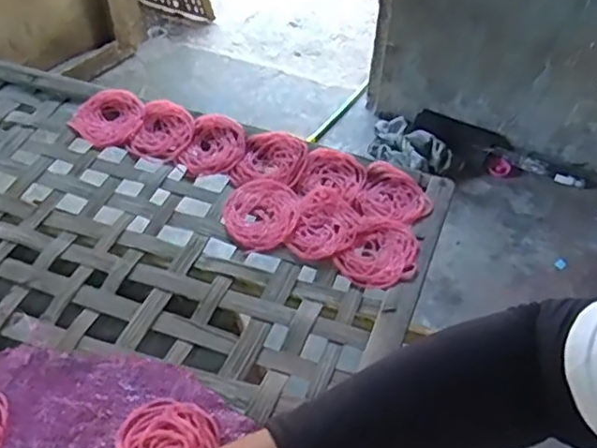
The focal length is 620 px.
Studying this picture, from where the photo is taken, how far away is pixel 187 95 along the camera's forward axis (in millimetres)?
1985

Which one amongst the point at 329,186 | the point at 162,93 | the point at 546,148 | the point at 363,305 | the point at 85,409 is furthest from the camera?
the point at 162,93

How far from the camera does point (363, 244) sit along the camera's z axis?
559 mm

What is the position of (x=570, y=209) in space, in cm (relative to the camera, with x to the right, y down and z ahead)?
(74.3, -4.0, 170.6)

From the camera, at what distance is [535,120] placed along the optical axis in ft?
5.63

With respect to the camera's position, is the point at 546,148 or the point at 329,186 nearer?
the point at 329,186

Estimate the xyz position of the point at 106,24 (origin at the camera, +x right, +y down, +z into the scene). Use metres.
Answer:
(-0.611, -0.633, 1.956)

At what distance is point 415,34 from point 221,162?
1.23 m

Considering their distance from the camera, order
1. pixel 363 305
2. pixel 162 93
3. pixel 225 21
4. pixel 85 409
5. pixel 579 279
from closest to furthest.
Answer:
pixel 85 409
pixel 363 305
pixel 579 279
pixel 162 93
pixel 225 21

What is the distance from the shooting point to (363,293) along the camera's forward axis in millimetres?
531

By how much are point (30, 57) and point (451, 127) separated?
1260 mm

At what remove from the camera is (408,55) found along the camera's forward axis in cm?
173.4

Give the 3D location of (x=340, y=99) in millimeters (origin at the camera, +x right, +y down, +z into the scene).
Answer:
(132, -389, 1939)

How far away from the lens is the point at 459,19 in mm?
1606

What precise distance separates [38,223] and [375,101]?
4.667 ft

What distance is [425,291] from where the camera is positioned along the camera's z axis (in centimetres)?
153.5

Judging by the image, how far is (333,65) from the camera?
6.921 ft

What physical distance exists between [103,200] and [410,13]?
128.0 cm

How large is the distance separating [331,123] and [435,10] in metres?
0.48

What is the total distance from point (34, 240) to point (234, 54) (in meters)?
1.67

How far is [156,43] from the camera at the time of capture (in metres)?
2.18

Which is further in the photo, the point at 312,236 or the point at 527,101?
the point at 527,101

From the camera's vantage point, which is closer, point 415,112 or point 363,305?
point 363,305
